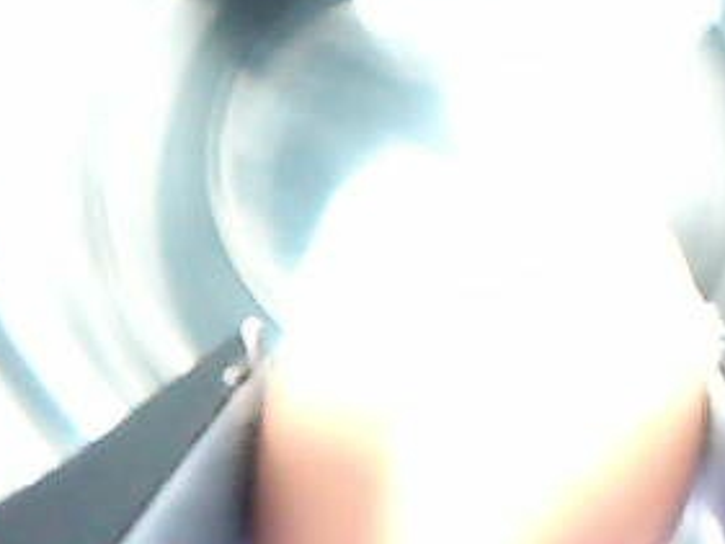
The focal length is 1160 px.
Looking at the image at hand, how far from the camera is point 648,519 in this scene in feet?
0.403

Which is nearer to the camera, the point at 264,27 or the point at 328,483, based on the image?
the point at 328,483

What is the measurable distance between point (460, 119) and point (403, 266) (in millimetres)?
232

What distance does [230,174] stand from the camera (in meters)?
0.351

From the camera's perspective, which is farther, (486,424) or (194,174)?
(194,174)

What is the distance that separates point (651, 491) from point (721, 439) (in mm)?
21

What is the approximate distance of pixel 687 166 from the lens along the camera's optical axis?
0.341m

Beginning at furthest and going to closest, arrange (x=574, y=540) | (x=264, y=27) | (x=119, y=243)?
(x=264, y=27), (x=119, y=243), (x=574, y=540)

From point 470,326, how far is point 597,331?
0.046ft

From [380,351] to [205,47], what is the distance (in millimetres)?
241

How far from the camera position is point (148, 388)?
0.320 meters

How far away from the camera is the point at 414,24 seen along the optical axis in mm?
349

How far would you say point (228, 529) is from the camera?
5.45 inches

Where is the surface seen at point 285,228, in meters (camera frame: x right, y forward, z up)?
(-0.023, 0.351, 0.013)

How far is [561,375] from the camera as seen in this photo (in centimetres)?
11.9

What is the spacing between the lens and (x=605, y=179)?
13.2 centimetres

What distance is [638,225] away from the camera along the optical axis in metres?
0.131

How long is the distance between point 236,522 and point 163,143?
0.210m

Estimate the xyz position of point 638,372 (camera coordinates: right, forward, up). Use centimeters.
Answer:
(2.9, 12.3, -1.1)

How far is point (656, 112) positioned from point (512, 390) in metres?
0.244

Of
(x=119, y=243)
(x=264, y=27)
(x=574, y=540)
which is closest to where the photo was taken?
(x=574, y=540)

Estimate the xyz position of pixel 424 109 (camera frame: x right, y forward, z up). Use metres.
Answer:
(0.018, 0.350, 0.049)

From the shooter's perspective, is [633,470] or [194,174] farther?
[194,174]
